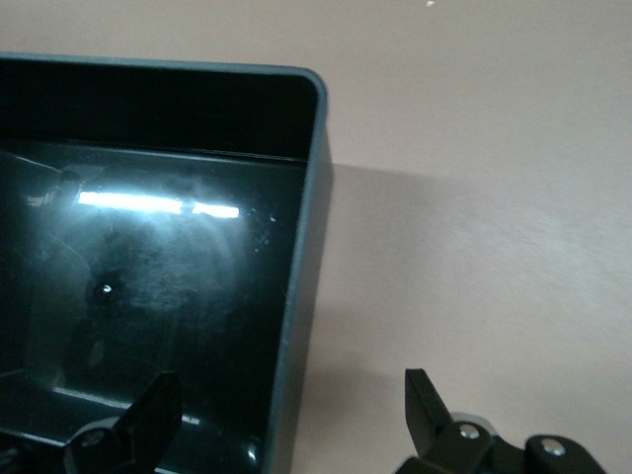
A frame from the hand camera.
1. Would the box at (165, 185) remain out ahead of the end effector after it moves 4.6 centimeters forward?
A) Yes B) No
A) Yes
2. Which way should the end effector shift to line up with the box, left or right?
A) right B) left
B) left
